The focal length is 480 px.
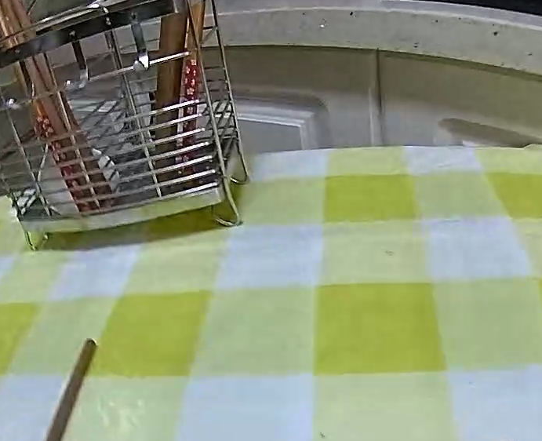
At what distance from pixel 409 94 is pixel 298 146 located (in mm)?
157

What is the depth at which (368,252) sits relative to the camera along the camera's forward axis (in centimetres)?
26.1

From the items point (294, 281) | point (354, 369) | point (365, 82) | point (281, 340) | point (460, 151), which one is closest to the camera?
point (354, 369)

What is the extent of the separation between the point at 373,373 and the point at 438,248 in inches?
3.70

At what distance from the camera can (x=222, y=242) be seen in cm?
29.0

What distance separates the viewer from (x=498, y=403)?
167 millimetres

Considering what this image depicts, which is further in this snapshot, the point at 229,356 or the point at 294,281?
the point at 294,281

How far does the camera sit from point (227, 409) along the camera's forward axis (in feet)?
0.619

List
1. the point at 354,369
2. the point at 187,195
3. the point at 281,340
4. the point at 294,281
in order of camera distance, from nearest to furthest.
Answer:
the point at 354,369
the point at 281,340
the point at 294,281
the point at 187,195

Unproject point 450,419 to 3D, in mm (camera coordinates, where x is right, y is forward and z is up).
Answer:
(69, 166, -75)

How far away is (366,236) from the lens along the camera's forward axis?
10.75 inches

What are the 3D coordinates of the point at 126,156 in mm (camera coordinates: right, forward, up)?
(-86, 280, 41)

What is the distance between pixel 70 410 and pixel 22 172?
0.556ft

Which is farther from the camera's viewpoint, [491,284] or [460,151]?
[460,151]

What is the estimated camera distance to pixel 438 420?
0.167m

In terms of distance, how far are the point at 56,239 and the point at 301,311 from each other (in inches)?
8.08

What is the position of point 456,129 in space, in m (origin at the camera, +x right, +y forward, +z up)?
(0.171, 0.433, 0.093)

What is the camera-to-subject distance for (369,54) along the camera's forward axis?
1.466 ft

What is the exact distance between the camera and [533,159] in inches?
12.93

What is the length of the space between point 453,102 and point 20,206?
14.47 inches

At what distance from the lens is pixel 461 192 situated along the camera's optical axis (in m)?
0.300

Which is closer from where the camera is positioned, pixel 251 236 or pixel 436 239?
pixel 436 239

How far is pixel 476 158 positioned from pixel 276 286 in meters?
0.191
